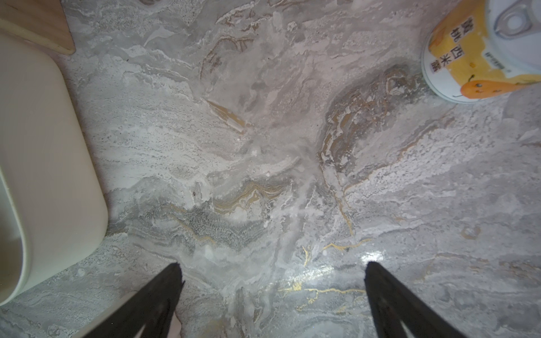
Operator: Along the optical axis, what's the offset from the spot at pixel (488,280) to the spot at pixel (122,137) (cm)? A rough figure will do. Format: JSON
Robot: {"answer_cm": 6}
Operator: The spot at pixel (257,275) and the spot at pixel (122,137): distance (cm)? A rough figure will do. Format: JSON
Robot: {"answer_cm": 21}
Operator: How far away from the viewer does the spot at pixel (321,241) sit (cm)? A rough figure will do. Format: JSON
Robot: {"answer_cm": 19}
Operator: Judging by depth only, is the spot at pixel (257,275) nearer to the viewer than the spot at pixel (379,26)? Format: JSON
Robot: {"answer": false}
